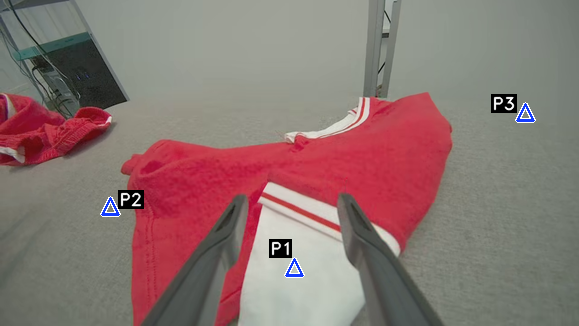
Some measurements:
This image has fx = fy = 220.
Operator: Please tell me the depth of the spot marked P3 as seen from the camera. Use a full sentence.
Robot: Seen from the camera, the spot marked P3 lies at a depth of 27.8 cm.
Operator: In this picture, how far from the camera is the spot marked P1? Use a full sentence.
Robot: Judging by eye, the spot marked P1 is 13.2 cm from the camera.
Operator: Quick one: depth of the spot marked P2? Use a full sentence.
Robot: The spot marked P2 lies at roughly 22.6 cm from the camera.
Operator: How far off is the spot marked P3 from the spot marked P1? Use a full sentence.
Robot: Measured in 3D, the distance from the spot marked P1 to the spot marked P3 is 36.7 cm.
